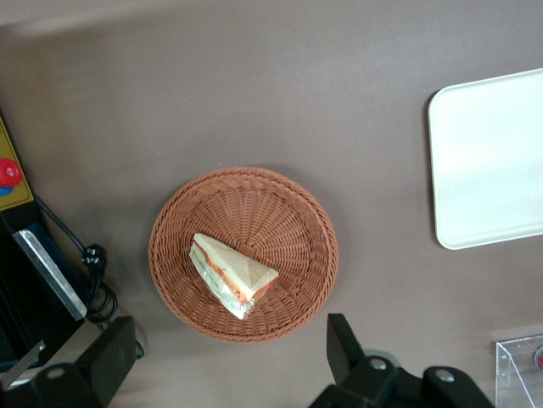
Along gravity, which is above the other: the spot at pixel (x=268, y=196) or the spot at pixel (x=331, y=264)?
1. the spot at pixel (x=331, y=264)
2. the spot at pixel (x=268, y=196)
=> 1.
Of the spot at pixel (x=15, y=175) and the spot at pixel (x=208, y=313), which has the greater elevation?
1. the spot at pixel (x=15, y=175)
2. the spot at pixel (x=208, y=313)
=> 1.
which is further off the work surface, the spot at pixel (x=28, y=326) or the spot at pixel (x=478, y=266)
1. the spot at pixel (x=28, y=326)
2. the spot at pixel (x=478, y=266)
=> 1.
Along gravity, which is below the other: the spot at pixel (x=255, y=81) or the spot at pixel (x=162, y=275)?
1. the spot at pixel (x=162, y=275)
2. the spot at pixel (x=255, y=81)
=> 2.
